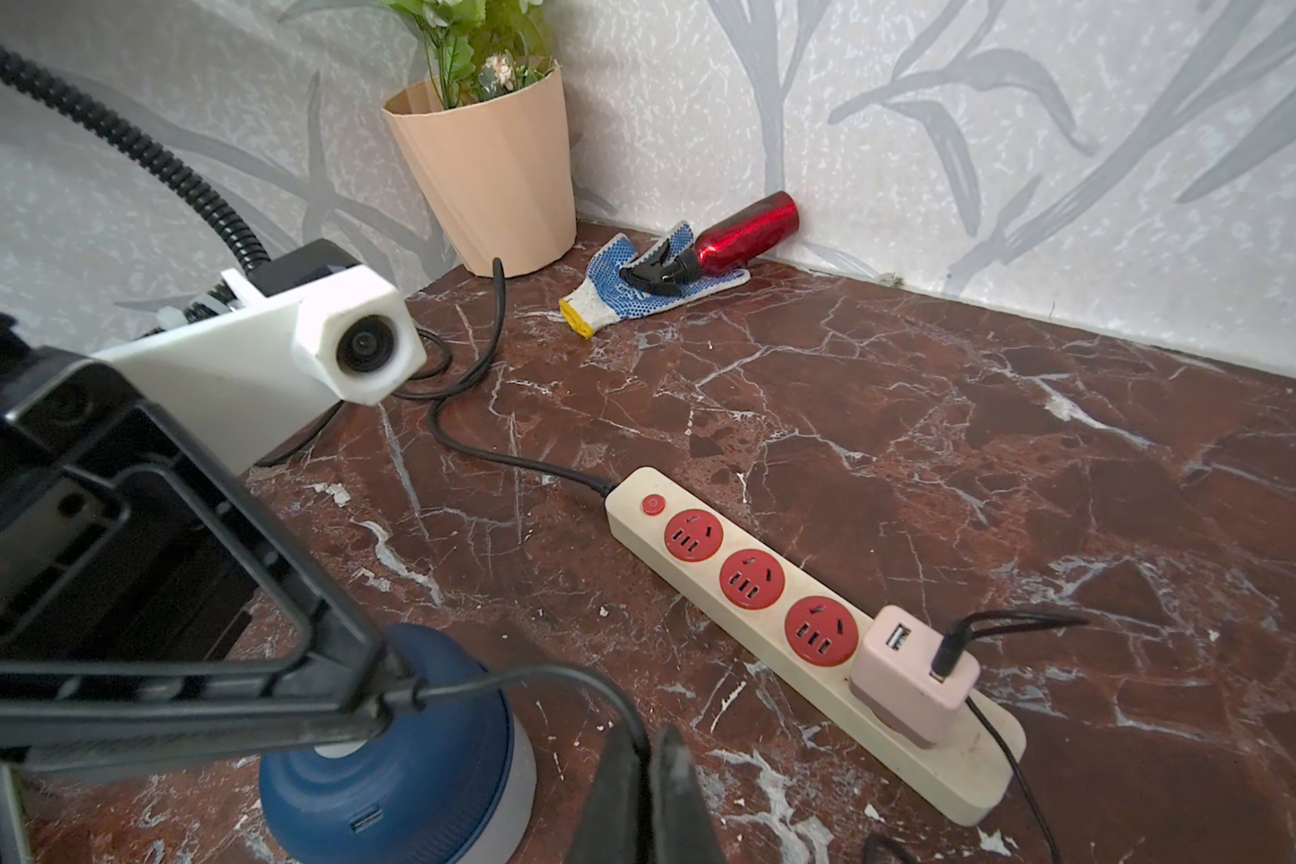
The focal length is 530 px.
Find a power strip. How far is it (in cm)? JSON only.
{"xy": [758, 595], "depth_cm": 29.6}
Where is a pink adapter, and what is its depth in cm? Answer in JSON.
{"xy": [915, 700], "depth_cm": 21.2}
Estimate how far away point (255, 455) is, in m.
0.169
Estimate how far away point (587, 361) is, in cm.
52.2
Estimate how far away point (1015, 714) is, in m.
0.266
